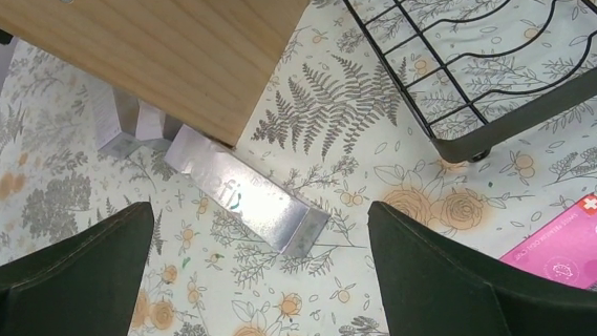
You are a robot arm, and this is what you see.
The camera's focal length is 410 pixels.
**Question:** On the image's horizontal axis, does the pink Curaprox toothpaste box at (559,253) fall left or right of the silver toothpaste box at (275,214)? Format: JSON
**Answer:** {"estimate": "right"}

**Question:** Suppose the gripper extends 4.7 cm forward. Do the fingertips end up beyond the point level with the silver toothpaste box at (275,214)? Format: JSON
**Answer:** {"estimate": false}

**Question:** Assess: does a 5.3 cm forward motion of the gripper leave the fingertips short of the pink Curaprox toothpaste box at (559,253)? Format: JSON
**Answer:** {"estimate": false}

